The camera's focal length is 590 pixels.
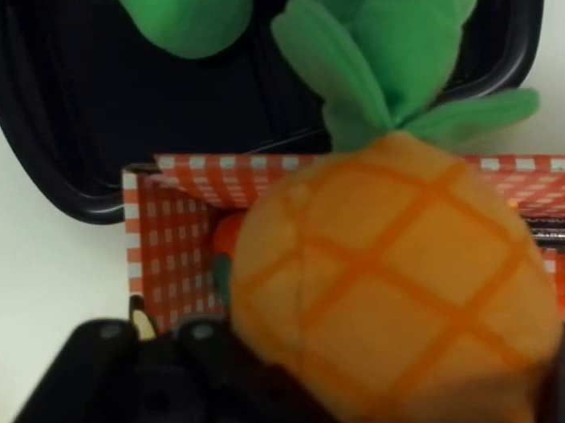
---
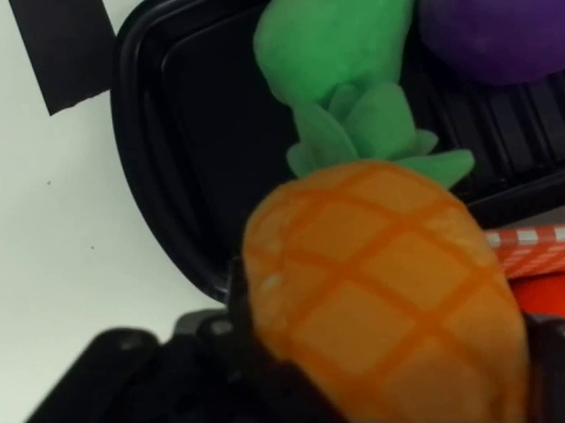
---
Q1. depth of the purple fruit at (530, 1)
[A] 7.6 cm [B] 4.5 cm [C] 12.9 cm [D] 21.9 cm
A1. [D] 21.9 cm

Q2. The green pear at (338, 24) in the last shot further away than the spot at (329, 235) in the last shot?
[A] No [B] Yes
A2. [B] Yes

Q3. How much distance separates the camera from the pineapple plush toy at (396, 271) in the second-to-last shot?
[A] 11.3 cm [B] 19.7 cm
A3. [A] 11.3 cm

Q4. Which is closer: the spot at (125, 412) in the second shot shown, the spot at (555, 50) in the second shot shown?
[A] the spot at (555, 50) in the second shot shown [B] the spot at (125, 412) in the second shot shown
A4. [B] the spot at (125, 412) in the second shot shown

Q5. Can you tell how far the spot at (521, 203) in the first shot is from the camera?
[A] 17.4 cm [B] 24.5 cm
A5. [B] 24.5 cm

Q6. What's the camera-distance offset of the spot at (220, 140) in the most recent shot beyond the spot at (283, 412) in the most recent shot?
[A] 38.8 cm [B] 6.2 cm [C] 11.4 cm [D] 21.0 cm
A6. [D] 21.0 cm

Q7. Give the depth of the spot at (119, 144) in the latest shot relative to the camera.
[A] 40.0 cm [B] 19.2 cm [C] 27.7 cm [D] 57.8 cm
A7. [C] 27.7 cm

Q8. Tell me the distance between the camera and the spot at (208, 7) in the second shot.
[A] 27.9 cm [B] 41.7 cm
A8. [A] 27.9 cm

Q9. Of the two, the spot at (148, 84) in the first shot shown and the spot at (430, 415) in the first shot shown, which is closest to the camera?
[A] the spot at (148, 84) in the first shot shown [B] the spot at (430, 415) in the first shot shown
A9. [B] the spot at (430, 415) in the first shot shown

